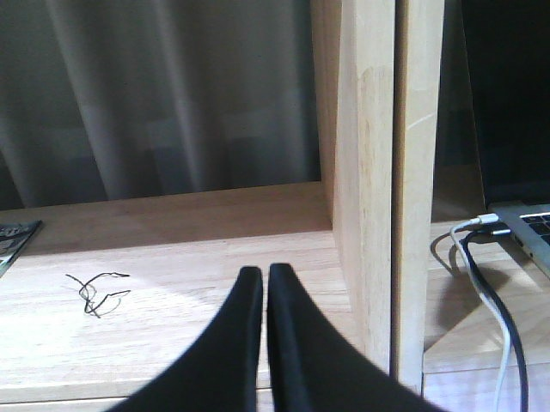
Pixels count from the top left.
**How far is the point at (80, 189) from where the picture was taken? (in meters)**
0.673 m

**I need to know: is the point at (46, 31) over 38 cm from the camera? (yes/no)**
yes

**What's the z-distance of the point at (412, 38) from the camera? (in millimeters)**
208 mm

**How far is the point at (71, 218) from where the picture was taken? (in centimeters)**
55.0 cm

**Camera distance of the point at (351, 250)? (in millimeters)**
307 mm

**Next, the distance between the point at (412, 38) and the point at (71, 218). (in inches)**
19.0 in

